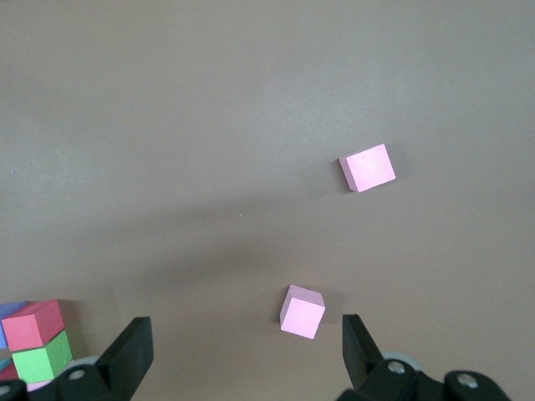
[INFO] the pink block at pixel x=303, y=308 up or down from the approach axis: down
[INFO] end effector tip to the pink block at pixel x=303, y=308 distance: 40 cm
